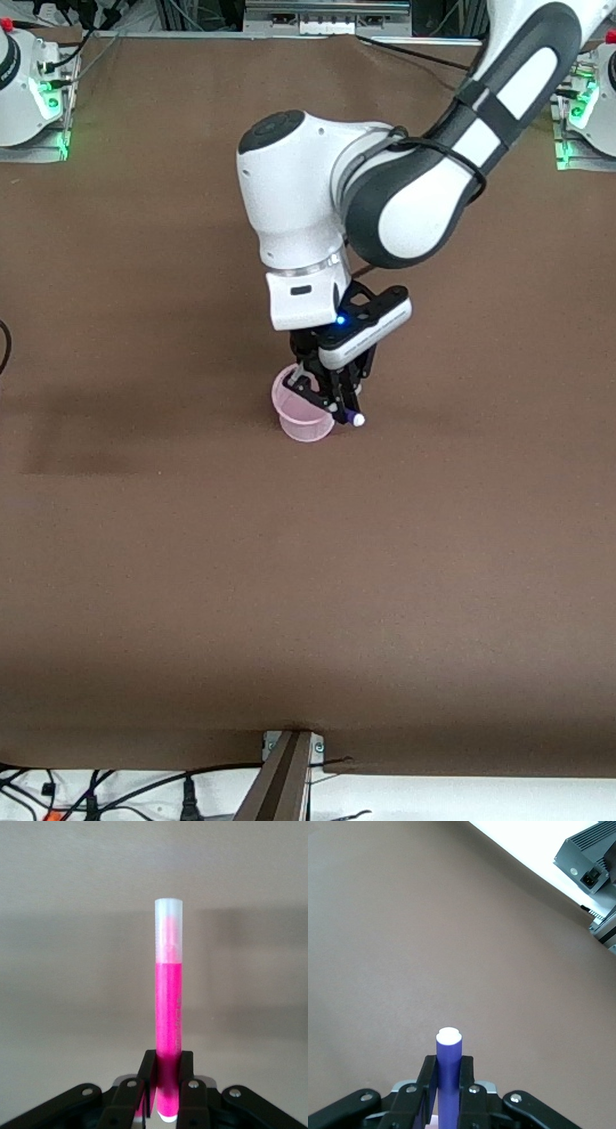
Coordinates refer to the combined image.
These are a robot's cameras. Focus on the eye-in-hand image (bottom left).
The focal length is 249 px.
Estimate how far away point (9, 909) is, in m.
0.217
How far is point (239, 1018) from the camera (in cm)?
23.0
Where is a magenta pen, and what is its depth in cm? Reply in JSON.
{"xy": [169, 1006], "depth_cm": 14.0}
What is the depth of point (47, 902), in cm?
21.1
